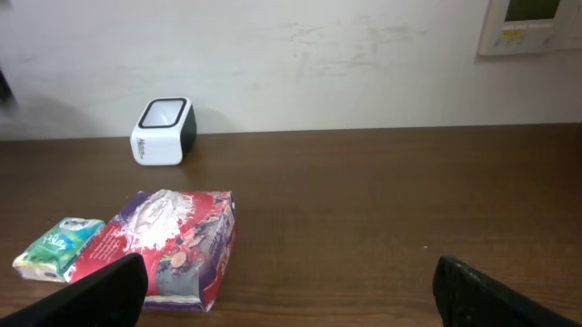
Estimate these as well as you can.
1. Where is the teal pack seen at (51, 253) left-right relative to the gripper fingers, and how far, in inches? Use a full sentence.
The left-right offset of the teal pack seen at (51, 253) with respect to the end effector is 9.8 inches left.
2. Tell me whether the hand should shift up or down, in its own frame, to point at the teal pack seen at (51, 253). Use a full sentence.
In the end effector's frame, the vertical direction toward the teal pack seen at (51, 253) is down.
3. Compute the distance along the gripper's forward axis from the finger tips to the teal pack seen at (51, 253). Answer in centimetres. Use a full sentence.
The remaining forward travel before the fingers are even with the teal pack seen at (51, 253) is 16.4 centimetres.
